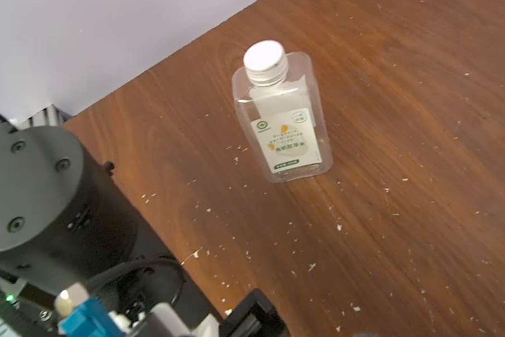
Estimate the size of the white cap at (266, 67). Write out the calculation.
Physical size: about 4.0 cm
Edges: (260, 42), (271, 83)
Size in the image = sqrt((271 - 260)^2 + (83 - 42)^2) = 42 px
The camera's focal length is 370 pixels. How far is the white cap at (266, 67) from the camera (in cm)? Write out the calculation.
Depth = focal length * physical size / size in the image = 370 * 4.0 / 42 = 35.2 cm
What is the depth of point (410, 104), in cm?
47.3
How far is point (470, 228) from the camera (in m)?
0.37
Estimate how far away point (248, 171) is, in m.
0.48
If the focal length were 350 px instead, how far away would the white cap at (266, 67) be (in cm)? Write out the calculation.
Depth = focal length * physical size / size in the image = 350 * 4.0 / 42 = 33.3 cm
